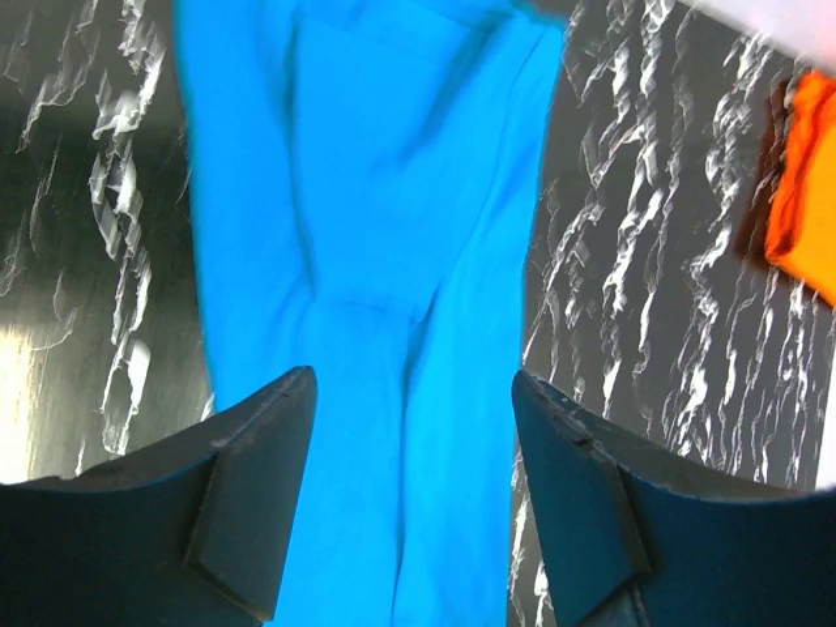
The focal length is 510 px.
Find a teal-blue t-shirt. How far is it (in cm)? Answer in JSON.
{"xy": [366, 196], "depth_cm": 32.1}
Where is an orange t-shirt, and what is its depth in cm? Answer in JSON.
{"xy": [807, 183], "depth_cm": 50.7}
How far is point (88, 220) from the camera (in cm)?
26.5
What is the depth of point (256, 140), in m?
0.291
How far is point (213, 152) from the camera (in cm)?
28.2
